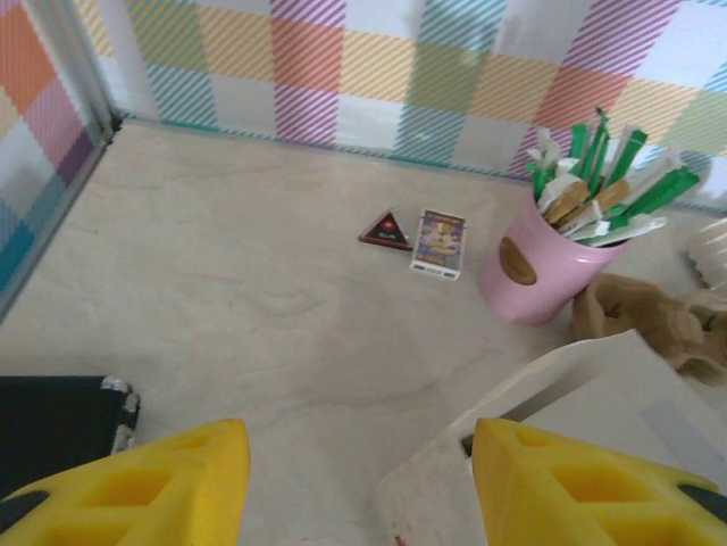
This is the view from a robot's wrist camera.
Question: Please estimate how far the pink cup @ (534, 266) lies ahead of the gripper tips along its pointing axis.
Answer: ~13.1 inches

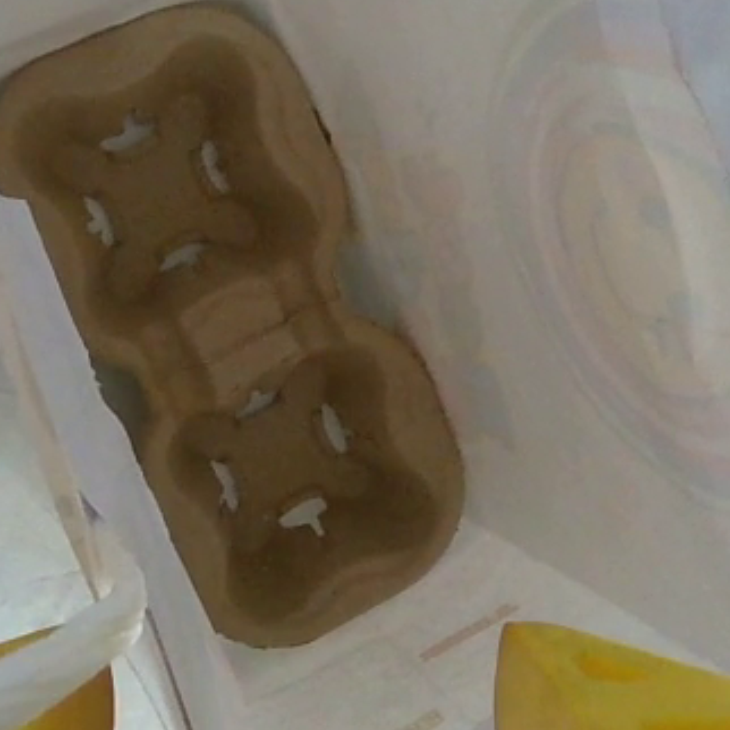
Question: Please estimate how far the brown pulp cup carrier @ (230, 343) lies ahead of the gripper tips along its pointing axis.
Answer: ~8.7 inches

